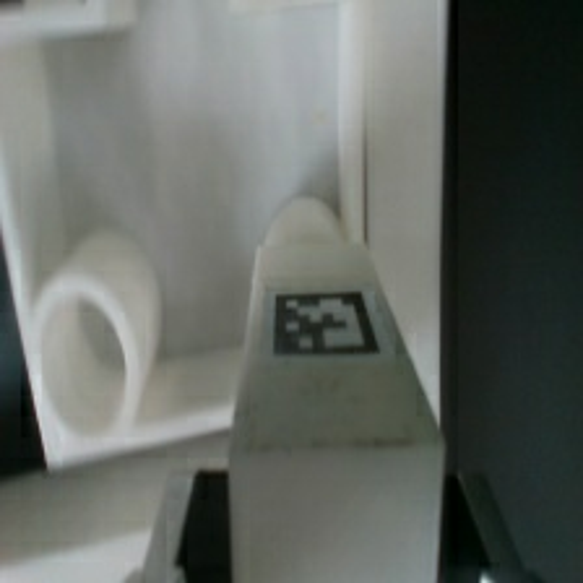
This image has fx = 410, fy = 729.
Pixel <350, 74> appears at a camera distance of 12 cm.
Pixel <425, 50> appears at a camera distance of 11 cm.
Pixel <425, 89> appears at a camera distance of 11 cm.
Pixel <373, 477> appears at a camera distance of 6 cm.
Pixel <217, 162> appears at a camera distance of 14 cm.
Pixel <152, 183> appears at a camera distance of 14 cm.
